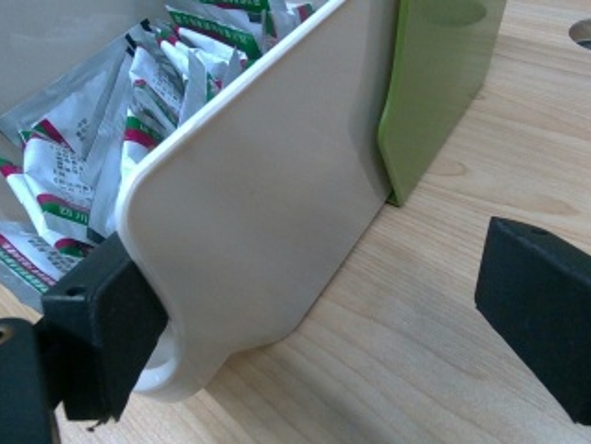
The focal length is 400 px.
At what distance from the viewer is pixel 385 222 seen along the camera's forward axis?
195mm

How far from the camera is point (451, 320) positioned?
0.526 ft

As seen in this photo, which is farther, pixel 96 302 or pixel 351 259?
pixel 351 259

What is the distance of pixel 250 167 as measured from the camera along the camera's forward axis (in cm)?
8.2

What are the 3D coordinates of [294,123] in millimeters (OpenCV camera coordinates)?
(0, -22, 88)

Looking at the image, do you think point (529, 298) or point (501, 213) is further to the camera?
point (501, 213)

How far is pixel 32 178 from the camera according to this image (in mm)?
151

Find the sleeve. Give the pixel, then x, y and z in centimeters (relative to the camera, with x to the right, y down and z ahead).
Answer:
[438,84], at (6.0, -5.8, 16.9)

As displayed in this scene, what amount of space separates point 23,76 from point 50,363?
14.9 cm

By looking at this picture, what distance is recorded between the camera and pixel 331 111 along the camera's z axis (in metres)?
0.10

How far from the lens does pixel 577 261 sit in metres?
0.07

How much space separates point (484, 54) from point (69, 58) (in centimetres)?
20.9

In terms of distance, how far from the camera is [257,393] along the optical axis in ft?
0.49

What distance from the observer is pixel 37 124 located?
168 mm

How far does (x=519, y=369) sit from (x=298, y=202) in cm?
10.8

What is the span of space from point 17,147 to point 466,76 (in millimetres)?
213

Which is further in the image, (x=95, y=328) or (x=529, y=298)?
(x=529, y=298)

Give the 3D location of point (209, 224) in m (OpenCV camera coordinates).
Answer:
(-0.017, 0.001, 0.080)
